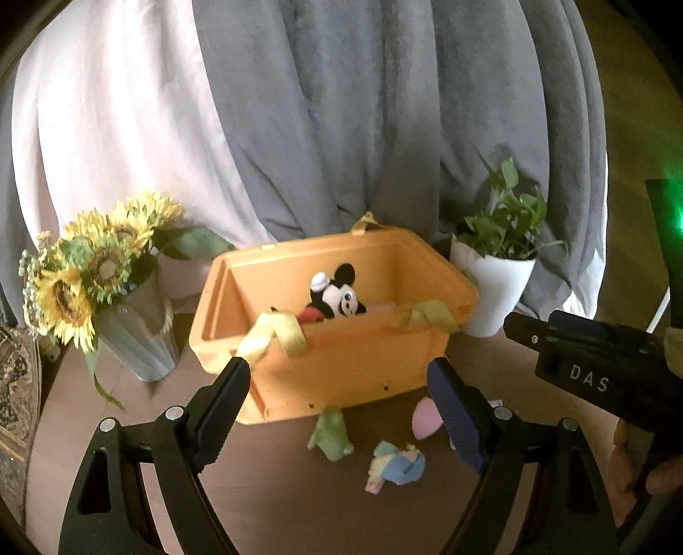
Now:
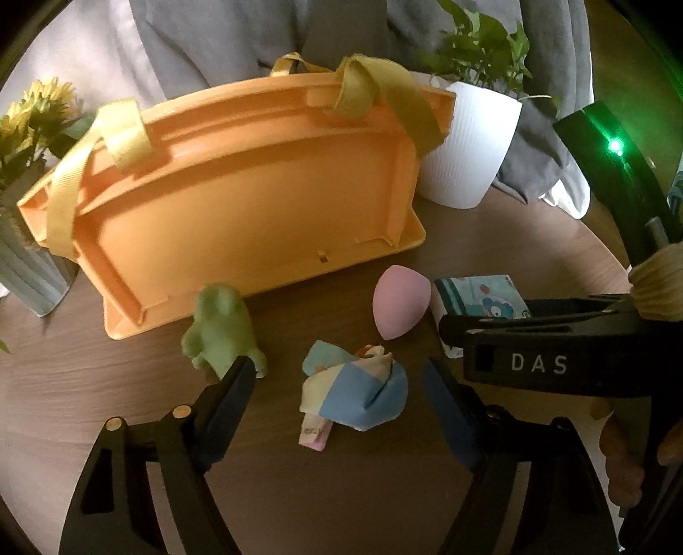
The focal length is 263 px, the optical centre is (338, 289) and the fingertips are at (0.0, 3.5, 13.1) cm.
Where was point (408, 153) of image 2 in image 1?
[442, 337]
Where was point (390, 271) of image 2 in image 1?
[423, 401]
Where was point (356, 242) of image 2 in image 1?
[407, 377]
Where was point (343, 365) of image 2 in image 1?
[394, 454]
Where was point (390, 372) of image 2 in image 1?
[417, 457]
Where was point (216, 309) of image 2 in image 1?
[331, 422]
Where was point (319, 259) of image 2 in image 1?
[383, 388]
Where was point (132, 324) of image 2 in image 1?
[260, 417]
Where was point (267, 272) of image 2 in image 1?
[351, 395]
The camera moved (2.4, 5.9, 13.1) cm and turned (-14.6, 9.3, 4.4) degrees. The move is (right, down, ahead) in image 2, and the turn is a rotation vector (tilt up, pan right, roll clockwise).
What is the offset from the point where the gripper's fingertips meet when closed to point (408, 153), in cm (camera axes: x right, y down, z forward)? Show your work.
Same point in image 1: (442, 337)
Lens distortion: too large to triangulate
Estimated depth ≈ 14.7 cm
Right of the camera ≈ 4.5 cm
Down from the camera ≈ -8.7 cm
From the fingertips = (right, down, depth) − fingertips = (4.5, -8.7, 14.7) − (0.0, 3.5, 13.1) = (4.5, -12.2, 1.6) cm
Between the fingers? no
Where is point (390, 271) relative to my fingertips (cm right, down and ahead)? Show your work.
Same point in image 1: (423, 401)
Lens distortion: too large to triangulate
Estimated depth ≈ 16.7 cm
Right of the camera = (x − centre x) × depth ÷ focal length = (390 − 338) × 16.7 ÷ 263 = 3.3 cm
Down from the camera = (y − centre y) × depth ÷ focal length = (271 − 289) × 16.7 ÷ 263 = -1.1 cm
From the fingertips = (right, down, depth) − fingertips = (3.3, -1.1, 16.7) − (0.0, 3.5, 13.1) = (3.3, -4.6, 3.6) cm
Between the fingers? no
